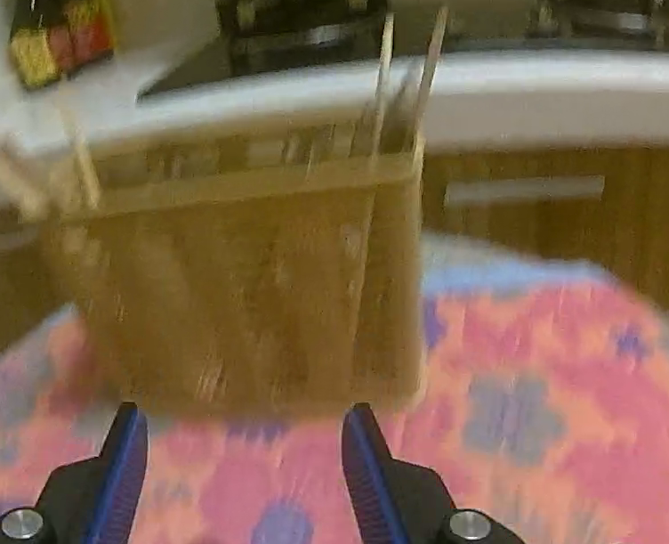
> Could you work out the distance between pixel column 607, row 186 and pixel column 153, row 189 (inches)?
14.7
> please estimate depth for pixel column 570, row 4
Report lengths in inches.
23.7
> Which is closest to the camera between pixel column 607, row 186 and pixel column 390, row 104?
pixel column 390, row 104
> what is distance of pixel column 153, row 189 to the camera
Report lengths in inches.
11.3
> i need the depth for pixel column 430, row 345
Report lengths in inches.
13.0
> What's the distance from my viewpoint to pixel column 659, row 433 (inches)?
9.8
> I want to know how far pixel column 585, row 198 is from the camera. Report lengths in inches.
17.5
